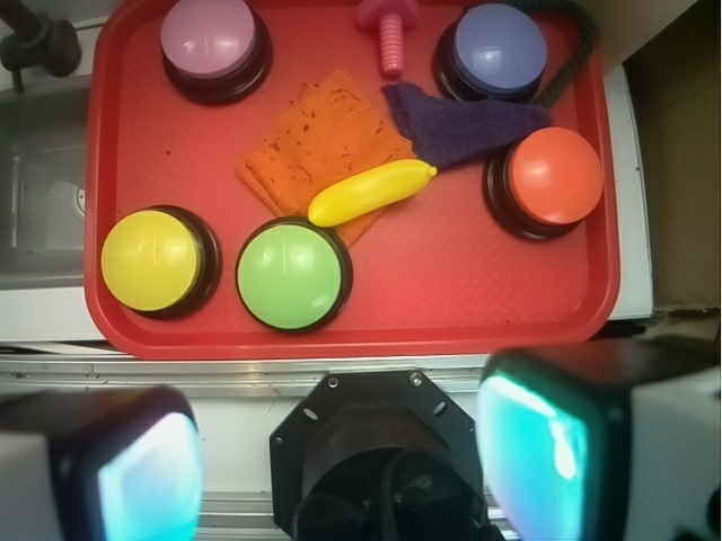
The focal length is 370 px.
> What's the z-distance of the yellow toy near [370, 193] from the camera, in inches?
Approximately 9.8 inches
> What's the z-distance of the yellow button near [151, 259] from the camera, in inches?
Approximately 9.7 inches
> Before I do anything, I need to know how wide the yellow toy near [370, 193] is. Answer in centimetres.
Approximately 2.7 centimetres
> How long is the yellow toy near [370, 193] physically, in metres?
Approximately 0.089 metres
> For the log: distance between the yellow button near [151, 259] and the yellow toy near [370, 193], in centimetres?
Approximately 15.4 centimetres
